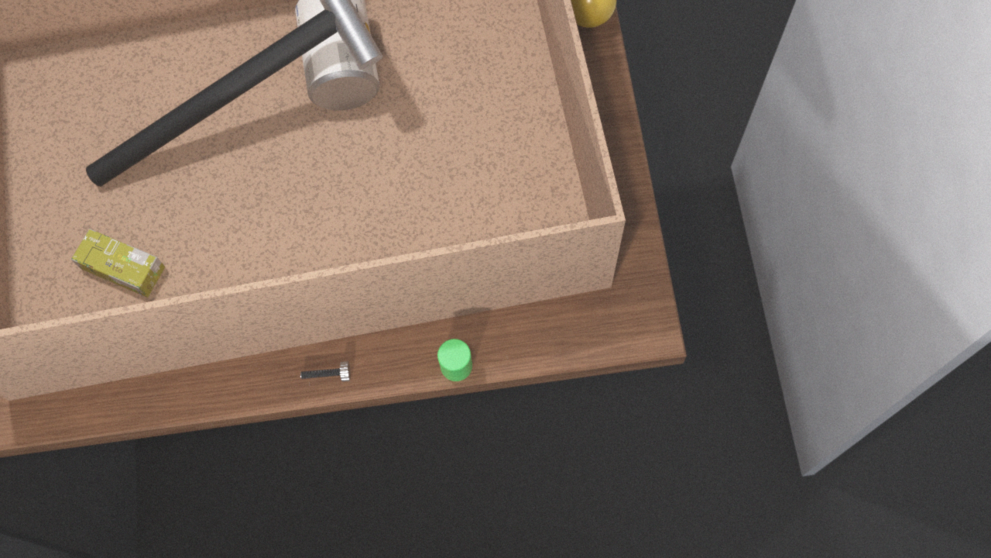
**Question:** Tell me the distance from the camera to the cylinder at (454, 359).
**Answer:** approx. 105.8 cm

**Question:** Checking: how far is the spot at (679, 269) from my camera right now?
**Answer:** approx. 201.6 cm

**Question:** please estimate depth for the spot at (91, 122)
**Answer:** approx. 119.6 cm

